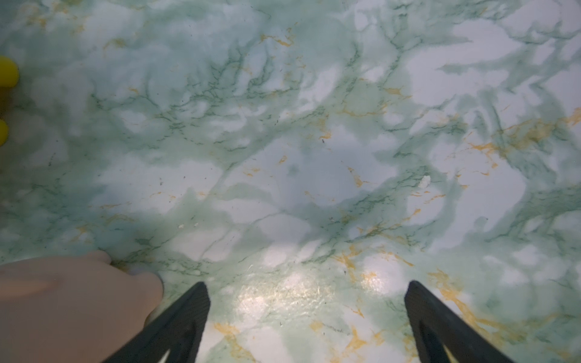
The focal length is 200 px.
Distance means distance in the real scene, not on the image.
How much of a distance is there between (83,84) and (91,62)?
0.063ft

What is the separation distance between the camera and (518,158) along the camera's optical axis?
6.17 inches

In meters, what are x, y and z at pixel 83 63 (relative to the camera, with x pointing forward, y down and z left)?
(0.176, -0.092, 0.189)

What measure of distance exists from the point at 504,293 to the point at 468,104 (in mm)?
138

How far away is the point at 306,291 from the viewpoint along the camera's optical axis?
0.158m

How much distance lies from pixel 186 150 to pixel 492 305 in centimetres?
26.4

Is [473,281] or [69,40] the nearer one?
[473,281]

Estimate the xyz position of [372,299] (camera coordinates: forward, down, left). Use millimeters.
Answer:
(156, 87, -54)

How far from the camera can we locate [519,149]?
0.157 metres

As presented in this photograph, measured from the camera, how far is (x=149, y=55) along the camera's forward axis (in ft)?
0.569

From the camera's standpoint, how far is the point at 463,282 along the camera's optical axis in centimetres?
15.4

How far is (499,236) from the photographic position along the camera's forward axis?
0.154 metres

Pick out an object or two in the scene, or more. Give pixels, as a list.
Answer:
- pink piggy bank [69,308]

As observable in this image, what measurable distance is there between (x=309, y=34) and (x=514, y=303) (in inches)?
9.93

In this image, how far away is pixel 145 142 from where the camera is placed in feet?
0.558

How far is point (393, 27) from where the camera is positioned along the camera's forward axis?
16.6cm

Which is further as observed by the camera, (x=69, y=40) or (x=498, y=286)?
(x=69, y=40)
